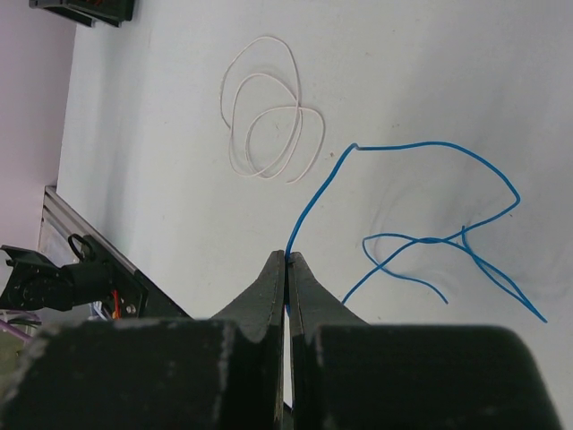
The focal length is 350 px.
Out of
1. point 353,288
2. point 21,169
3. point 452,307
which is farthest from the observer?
point 21,169

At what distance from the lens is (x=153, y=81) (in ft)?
1.553

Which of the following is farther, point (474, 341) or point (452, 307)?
point (452, 307)

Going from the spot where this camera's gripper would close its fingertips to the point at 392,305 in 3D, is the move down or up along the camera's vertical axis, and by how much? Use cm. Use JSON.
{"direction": "down", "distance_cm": 5.4}

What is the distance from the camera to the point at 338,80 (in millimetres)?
303

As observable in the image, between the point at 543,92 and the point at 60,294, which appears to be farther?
the point at 60,294

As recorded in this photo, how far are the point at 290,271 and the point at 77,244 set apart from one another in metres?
0.626

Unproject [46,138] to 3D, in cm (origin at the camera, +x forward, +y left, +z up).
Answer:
(68.1, 48.1, 15.5)

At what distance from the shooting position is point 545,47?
8.46 inches

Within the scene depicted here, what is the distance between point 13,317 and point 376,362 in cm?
85.2

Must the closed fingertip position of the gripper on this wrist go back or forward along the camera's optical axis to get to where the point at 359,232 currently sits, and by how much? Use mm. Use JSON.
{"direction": "forward", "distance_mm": 147}

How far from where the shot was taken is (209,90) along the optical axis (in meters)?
0.405

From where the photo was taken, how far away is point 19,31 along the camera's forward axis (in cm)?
59.4

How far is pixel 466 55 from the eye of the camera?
0.242 metres

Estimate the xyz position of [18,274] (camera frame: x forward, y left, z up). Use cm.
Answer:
(42.9, 33.8, -7.1)

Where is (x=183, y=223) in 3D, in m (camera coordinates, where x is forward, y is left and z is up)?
(0.444, 0.136, -0.008)

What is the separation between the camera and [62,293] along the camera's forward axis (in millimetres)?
470

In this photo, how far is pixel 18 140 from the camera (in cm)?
65.0

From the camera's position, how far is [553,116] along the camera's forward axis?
0.214 meters

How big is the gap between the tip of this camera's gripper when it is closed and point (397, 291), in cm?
16.0

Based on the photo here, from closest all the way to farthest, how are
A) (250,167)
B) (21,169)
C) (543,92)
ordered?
1. (543,92)
2. (250,167)
3. (21,169)

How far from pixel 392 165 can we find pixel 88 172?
54.2 centimetres

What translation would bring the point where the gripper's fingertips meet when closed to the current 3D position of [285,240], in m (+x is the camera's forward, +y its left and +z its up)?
(0.196, 0.004, -0.006)

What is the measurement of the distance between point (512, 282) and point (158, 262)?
16.32 inches

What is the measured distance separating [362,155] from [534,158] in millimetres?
121

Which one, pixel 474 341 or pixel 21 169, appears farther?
pixel 21 169

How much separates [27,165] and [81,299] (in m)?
0.353
